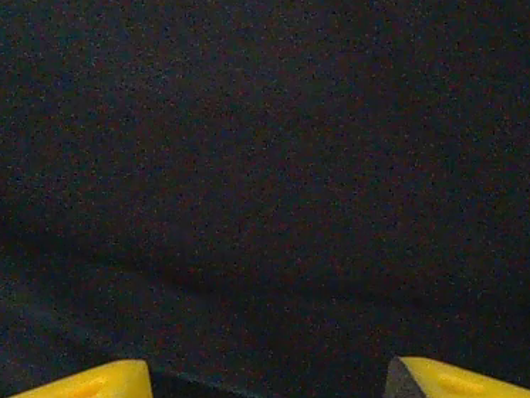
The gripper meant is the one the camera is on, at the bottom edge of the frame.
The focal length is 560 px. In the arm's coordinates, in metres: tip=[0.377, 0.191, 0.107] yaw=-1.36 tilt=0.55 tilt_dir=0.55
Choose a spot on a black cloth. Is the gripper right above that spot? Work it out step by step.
Black cloth: at (262, 120)
Where the gripper would land: (324, 302)
Gap right in the picture ≈ -0.020 m
Gap up in the picture ≈ 0.060 m
Picture right, in the arm's axes = (cos(yaw), sin(yaw)) = (cos(-1.36), sin(-1.36)) = (0.209, -0.978)
Picture up, in the arm's axes = (-sin(yaw), cos(yaw)) = (0.978, 0.209)
Move = gap right × picture right + gap up × picture up = -0.020 × (0.209, -0.978) + 0.060 × (0.978, 0.209) = (0.054, 0.032) m
Target = tip + move = (0.377, 0.191) + (0.054, 0.032) = (0.431, 0.223) m
Distance to move = √(0.054² + 0.032²) = 0.063 m
Lined up (within 0.02 m)? 0.063 ≥ 0.02, so no
